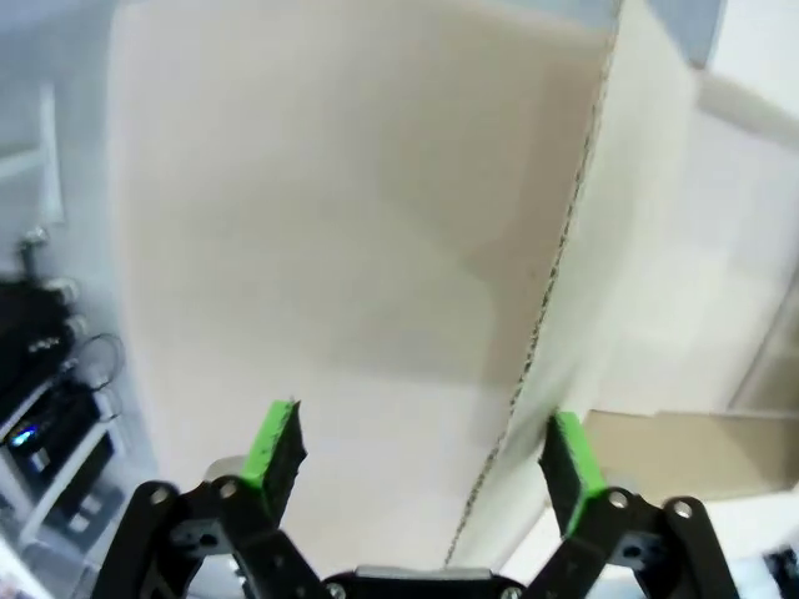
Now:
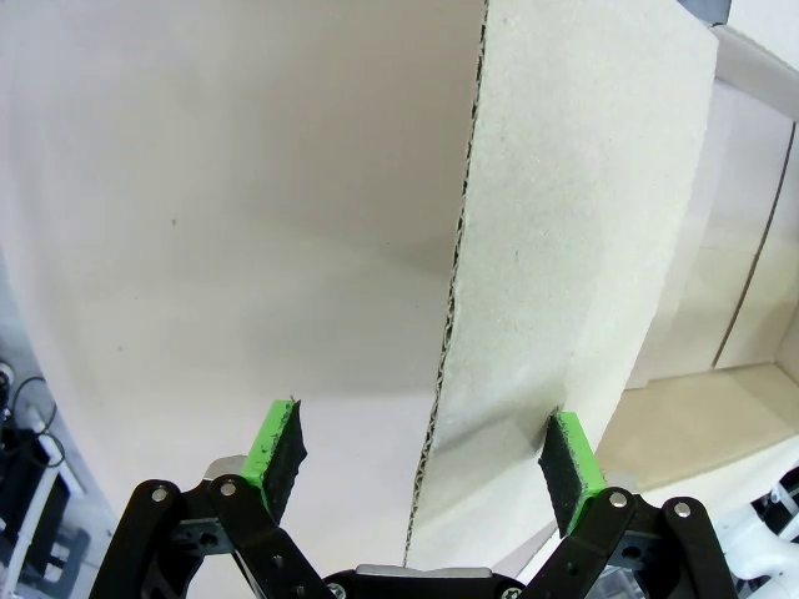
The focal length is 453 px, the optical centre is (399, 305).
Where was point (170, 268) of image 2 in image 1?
[242, 242]
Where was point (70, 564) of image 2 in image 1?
[98, 518]
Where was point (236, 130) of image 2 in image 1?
[309, 137]
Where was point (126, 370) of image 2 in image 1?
[192, 321]
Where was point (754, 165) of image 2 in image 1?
[780, 215]
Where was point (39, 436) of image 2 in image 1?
[94, 392]
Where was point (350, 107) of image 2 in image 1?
[401, 129]
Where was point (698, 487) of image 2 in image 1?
hidden
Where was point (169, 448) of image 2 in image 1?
[215, 397]
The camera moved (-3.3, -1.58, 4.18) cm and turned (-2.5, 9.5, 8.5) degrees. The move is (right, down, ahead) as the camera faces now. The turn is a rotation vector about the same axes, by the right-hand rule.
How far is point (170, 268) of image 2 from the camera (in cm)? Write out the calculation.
Match in image 1: (242, 242)
Lens distortion: too large to triangulate
Depth by eye ≈ 23.4 cm
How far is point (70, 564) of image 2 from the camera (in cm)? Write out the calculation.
Match in image 1: (98, 518)
Lens distortion: too large to triangulate
Depth by eye ≈ 158.5 cm
